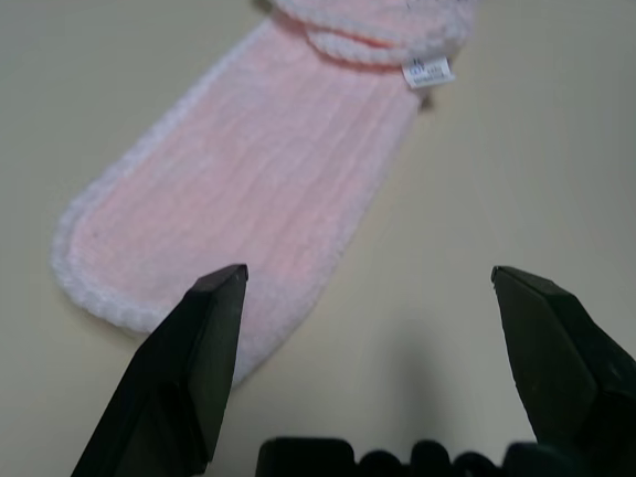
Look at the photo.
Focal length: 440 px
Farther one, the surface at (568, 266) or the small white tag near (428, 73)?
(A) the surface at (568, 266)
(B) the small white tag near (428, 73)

B

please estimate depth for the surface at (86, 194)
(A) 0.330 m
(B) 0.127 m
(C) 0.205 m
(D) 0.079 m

C

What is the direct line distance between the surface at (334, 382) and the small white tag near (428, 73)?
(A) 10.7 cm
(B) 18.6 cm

B

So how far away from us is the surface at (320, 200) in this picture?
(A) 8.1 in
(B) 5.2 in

A

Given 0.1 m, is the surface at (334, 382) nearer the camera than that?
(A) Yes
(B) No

B

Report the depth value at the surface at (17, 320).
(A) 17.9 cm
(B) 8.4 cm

A

